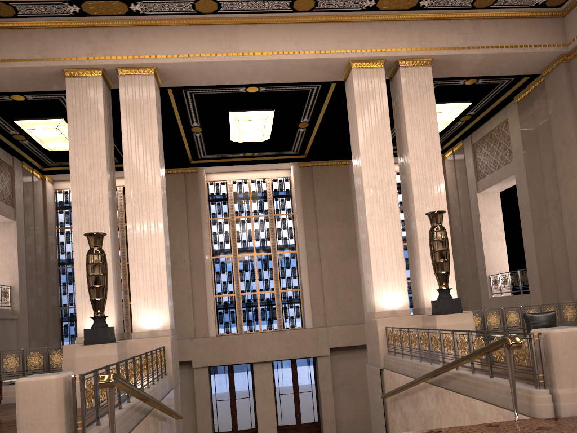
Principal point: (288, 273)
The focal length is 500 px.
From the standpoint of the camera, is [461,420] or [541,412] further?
[461,420]

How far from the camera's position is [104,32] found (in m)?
9.79

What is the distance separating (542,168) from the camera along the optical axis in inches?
476

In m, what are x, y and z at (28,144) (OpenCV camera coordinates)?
(-7.23, -3.60, 13.81)

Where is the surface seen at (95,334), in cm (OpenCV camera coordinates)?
(-310, 98, 799)

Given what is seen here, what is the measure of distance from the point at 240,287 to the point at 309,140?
214 inches

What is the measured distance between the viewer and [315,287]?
1672 cm

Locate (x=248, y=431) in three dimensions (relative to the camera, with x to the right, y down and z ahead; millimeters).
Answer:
(-1316, 5142, 16216)

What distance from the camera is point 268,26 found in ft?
33.2

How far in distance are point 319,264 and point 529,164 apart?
7019 millimetres

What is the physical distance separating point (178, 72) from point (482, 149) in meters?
9.50

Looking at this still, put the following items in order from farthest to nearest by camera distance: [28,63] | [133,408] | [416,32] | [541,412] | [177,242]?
[177,242]
[416,32]
[28,63]
[133,408]
[541,412]

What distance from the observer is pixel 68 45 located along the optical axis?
9691 mm

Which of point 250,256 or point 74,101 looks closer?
point 74,101

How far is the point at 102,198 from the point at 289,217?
8662mm

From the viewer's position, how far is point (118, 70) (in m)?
9.90

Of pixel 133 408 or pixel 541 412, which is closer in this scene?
pixel 541 412

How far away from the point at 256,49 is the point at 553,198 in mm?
7658

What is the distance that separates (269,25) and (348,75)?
1.94 m

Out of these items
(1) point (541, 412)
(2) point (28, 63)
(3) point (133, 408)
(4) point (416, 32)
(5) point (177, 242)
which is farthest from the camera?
(5) point (177, 242)

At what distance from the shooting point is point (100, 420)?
189 inches

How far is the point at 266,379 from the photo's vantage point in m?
16.1

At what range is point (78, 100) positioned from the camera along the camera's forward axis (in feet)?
32.1
